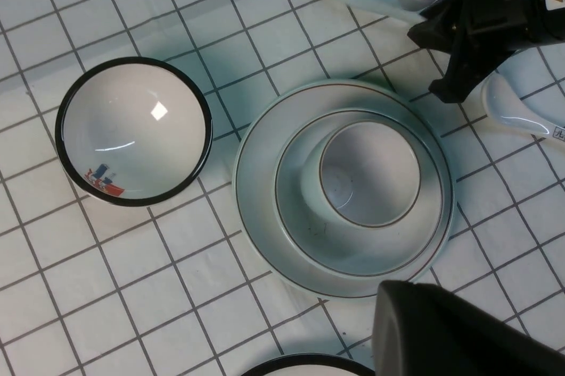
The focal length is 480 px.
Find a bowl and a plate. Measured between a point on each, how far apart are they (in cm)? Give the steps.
Bowl: pixel (134, 129), depth ≈ 37.9 cm
Plate: pixel (328, 95), depth ≈ 40.0 cm
Difference in the image plane ≈ 16.0 cm
Depth difference = 40.0 - 37.9 = 2.1 cm
Straight-line distance = √(difference in the image plane² + depth difference²) = √(16.0² + 2.1²) = 16.1 cm
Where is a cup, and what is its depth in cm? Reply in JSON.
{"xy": [361, 177], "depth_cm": 37.6}
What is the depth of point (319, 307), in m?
0.386
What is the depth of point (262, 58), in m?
0.421
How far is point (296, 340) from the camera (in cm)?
38.0
